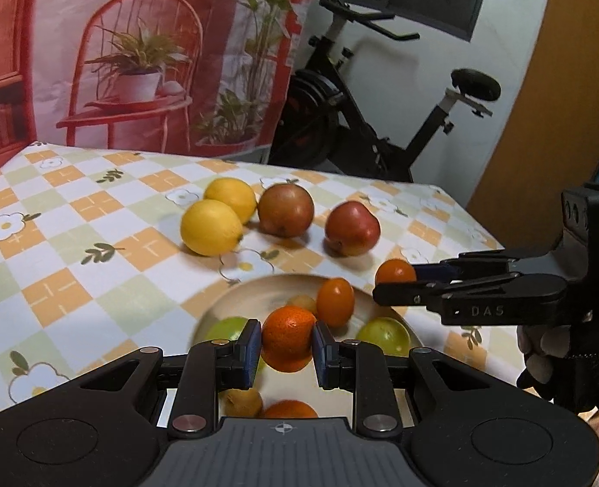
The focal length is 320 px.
Question: What's the camera depth reading for the spot at pixel column 442, row 134 (centimetres)?
Answer: Roughly 137.0 cm

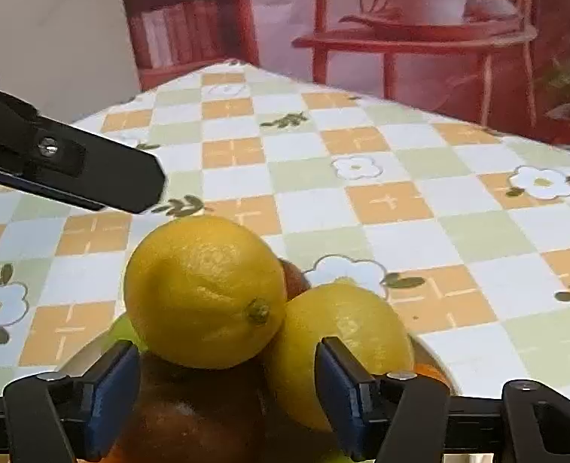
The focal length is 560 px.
Question: What's the camera depth reading for the spot at pixel column 46, row 154 (centimetres)?
Answer: Roughly 14.1 cm

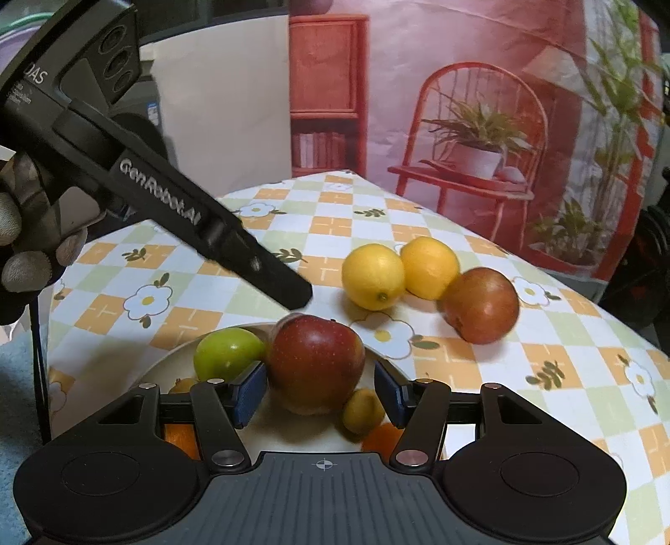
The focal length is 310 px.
Question: What's the camera depth reading for the spot at pixel column 426, row 154 (centimetres)?
Answer: Roughly 76.9 cm

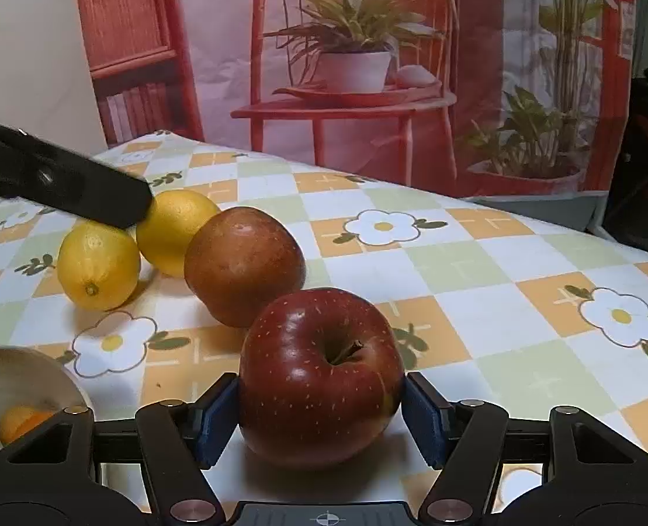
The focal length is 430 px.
Question: What's the camera depth reading for the spot at pixel column 50, row 375 (centimetres)?
Answer: Roughly 17.7 cm

